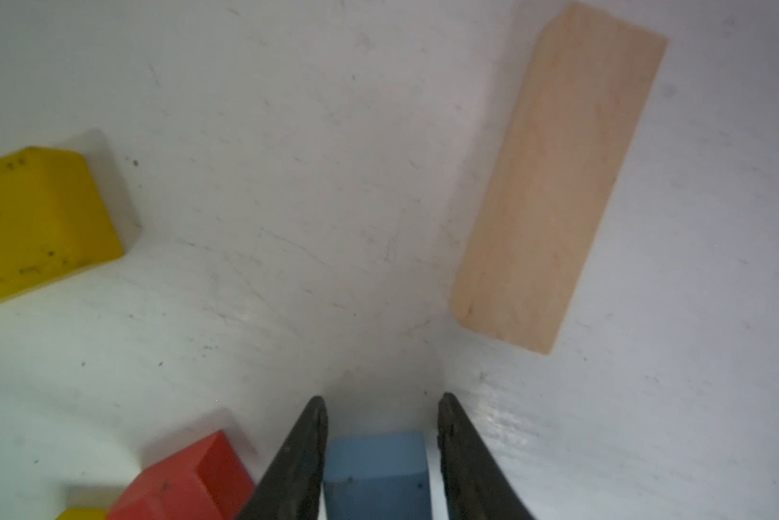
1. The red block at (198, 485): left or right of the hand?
left
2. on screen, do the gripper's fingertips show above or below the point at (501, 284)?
below
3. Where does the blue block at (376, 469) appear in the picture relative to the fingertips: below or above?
below
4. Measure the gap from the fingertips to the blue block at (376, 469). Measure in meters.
0.015 meters
